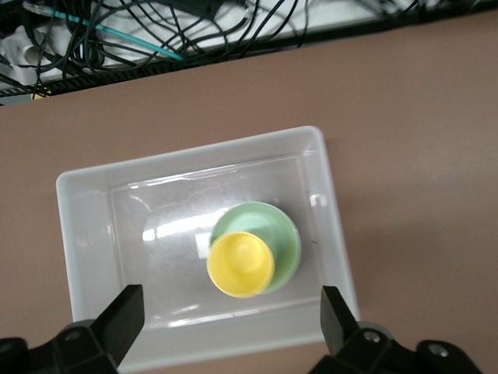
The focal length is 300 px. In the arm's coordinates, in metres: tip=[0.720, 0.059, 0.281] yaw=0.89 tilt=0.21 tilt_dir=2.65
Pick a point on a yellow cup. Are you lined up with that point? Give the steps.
Yellow cup: at (241, 264)
Going straight down, the gripper lands at: (250, 261)
Error right in the picture ≈ -0.011 m
Error up in the picture ≈ -0.004 m
Picture right, in the arm's axes = (cos(yaw), sin(yaw)) = (cos(0.89), sin(0.89)) = (0.629, 0.777)
Picture up, in the arm's axes = (-sin(yaw), cos(yaw)) = (-0.777, 0.629)
Move = error right · picture right + error up · picture up = -0.011 · (0.629, 0.777) + (-0.004) · (-0.777, 0.629) = (-0.004, -0.011) m
New position = tip + move = (0.720, 0.059) + (-0.004, -0.011) = (0.716, 0.048) m
Distance to move = √((-0.004)² + (-0.011)²) = 0.012 m
Lined up (within 0.02 m)? 0.012 < 0.02, so yes
